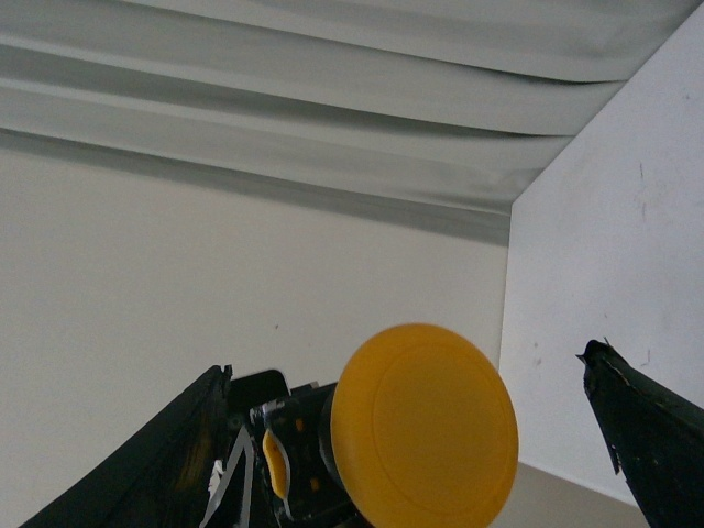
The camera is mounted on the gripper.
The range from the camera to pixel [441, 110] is 60 cm.
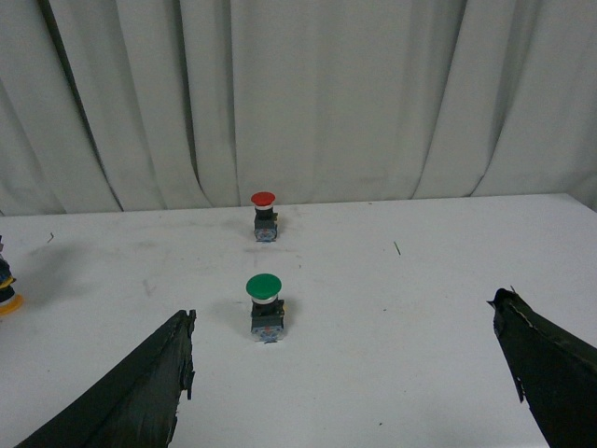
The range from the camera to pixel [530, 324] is 9 cm.
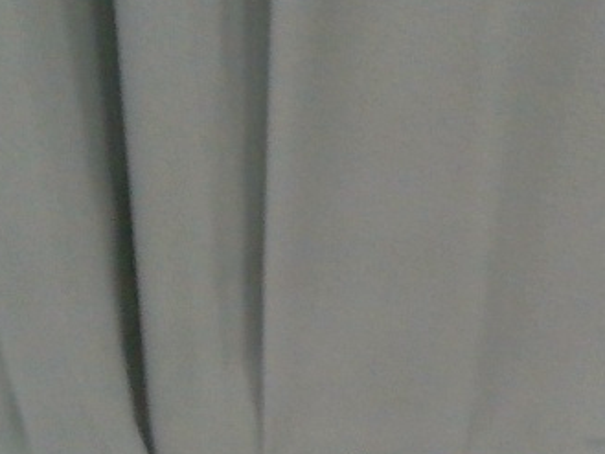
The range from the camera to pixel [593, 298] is 42 cm.
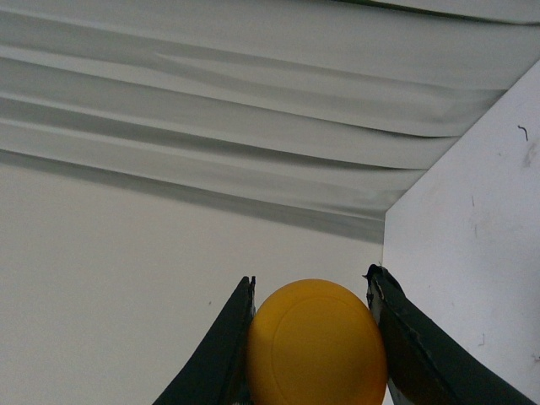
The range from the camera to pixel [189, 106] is 58 cm.
